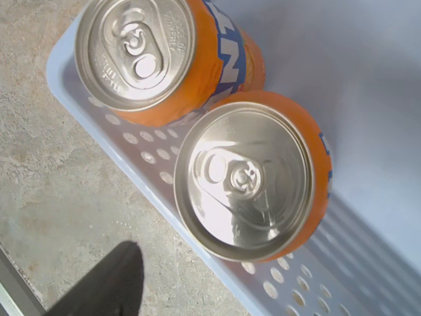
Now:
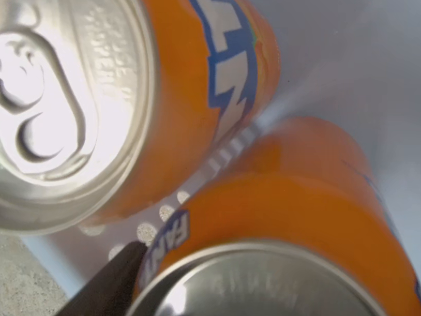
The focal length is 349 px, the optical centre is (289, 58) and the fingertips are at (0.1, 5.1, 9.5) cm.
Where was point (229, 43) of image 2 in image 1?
[227, 32]
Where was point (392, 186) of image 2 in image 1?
[342, 148]
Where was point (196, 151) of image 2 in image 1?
[212, 81]
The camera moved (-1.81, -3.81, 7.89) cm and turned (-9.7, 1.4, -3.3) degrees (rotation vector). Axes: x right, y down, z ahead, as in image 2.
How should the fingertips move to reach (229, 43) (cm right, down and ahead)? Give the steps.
Match in image 1: (227, 32)
Lens distortion: small
Corrected for the turn = (227, 32) rotated by (9.7, -1.4, 3.3) degrees = (220, -33)
Disparity in y = -33 - 43 = -76 px
Pixels from centre = -33 - 58 = -91 px
Depth = (focal length × move down - pixels from centre × move ahead) / disparity = (349 × (-3.81) - (-91) × 7.89) / (-76) = (-1329.69 - (-717.99)) / (-76) = -611.7 / (-76) = 8.0 cm
Right of the camera = (x - centre x) × depth / focal length = (229 - 289) × 8.0 / 349 = -1.4 cm
Down from the camera = (y - centre y) × depth / focal length = (43 - 58) × 8.0 / 349 = -0.3 cm
Offset = (right, down, depth) - fingertips = (-1.4, -0.3, 8.0) - (0.1, 5.1, 9.5) = (-1.5, -5.4, -1.5) cm
Between the fingers? no
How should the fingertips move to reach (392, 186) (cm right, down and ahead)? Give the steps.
Match in image 1: (342, 148)
Lens distortion: small
Corrected for the turn = (342, 148) rotated by (9.7, -1.4, 3.3) degrees = (328, 89)
Disparity in y = 89 - 186 = -97 px
Pixels from centre = 89 - 58 = 31 px
Depth = (focal length × move down - pixels from centre × move ahead) / disparity = (349 × (-3.81) - 31 × 7.89) / (-97) = (-1329.69 - 244.59) / (-97) = -1574.28 / (-97) = 16.2 cm
Right of the camera ≈ 4.8 cm
Down from the camera ≈ 5.6 cm
Offset = (right, down, depth) - fingertips = (4.8, 5.6, 16.2) - (0.1, 5.1, 9.5) = (4.7, 0.5, 6.7) cm
Between the fingers? no
